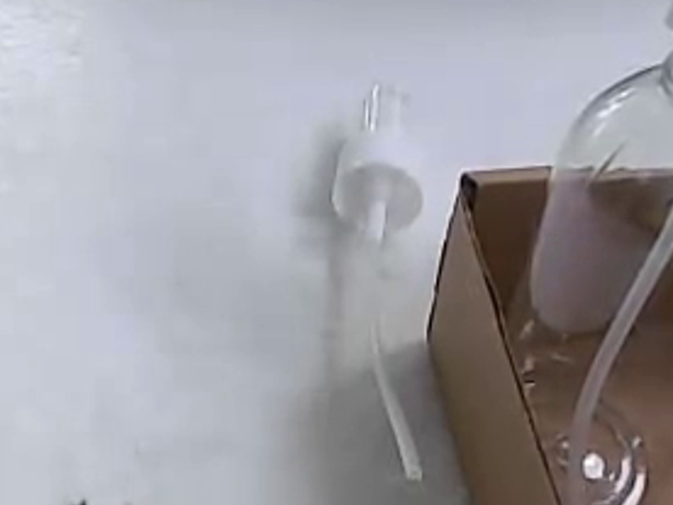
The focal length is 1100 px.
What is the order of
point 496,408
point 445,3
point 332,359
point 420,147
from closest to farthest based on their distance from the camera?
point 496,408 < point 332,359 < point 420,147 < point 445,3

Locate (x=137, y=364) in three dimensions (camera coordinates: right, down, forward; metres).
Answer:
(-0.047, 0.027, 0.258)

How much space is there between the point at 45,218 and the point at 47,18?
0.321 ft

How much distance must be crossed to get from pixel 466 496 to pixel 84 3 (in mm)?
217

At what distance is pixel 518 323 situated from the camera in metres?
0.227

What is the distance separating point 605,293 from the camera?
196mm

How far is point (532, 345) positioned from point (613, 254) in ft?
0.112

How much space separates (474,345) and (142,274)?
0.093 m

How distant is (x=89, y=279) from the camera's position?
276mm

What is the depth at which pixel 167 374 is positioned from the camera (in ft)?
0.842

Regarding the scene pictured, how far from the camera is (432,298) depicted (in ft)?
0.924

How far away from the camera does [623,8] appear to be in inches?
15.06

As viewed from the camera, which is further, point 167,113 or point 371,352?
point 167,113

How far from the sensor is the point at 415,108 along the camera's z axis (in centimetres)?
33.8

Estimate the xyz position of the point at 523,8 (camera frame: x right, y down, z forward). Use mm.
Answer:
(60, -79, 379)

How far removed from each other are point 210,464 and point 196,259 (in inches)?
2.54

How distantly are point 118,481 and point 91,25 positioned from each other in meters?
0.180

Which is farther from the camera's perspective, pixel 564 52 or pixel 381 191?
pixel 564 52

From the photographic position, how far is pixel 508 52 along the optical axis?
361 mm

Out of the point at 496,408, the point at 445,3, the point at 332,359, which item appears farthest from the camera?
the point at 445,3

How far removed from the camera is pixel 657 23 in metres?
0.378

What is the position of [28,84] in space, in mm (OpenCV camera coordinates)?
(-95, -52, 334)

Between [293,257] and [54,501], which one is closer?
[54,501]
